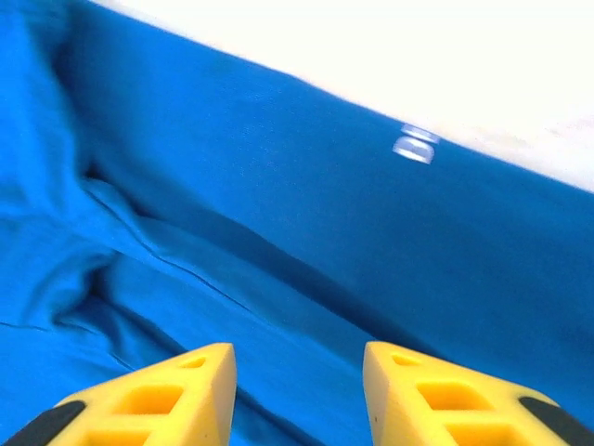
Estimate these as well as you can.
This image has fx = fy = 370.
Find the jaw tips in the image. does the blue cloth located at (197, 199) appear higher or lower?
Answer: In the image, the blue cloth located at (197, 199) appears higher than the jaw tips.
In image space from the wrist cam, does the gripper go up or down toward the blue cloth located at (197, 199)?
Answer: Up in the wrist-cam view.
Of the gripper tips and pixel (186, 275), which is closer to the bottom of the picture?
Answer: The gripper tips are closer to the bottom edge than pixel (186, 275).
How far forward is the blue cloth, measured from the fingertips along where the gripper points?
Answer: Still 6.4 centimetres.
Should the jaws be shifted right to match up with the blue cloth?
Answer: No
